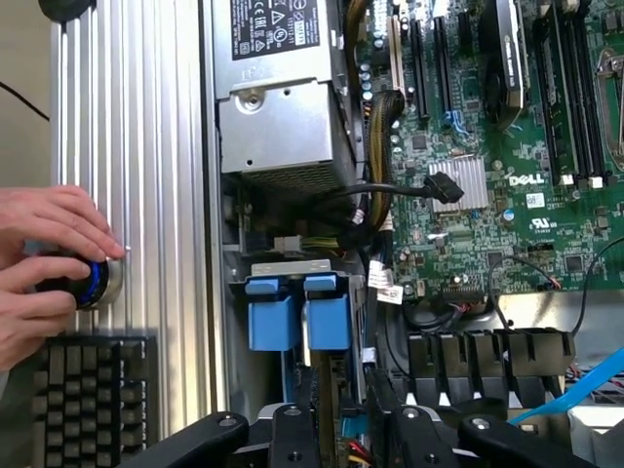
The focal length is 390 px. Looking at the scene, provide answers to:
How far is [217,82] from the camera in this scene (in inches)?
8.51

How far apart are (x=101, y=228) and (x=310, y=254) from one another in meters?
0.239

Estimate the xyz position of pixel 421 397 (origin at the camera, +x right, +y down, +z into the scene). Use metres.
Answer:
(0.071, 0.102, 0.245)

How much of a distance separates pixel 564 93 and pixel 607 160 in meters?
0.069

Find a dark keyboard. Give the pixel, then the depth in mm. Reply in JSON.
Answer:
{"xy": [94, 394], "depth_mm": 364}

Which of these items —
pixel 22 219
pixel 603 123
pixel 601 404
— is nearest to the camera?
pixel 601 404

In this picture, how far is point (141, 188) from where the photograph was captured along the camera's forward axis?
41.7cm

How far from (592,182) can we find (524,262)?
0.078 m

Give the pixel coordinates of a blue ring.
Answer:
(87, 283)

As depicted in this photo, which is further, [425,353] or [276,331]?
[425,353]

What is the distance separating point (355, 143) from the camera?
0.360m

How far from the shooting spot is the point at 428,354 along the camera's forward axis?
0.252 m

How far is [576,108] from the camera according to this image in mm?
302

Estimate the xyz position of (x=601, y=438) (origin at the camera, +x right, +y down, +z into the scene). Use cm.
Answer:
(16.4, 11.3, 21.5)

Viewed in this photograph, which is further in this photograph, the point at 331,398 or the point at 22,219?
the point at 22,219

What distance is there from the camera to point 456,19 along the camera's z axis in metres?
0.340

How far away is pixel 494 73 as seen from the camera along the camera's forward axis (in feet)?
0.928

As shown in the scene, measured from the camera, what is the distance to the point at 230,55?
216 mm

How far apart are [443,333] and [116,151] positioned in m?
0.387
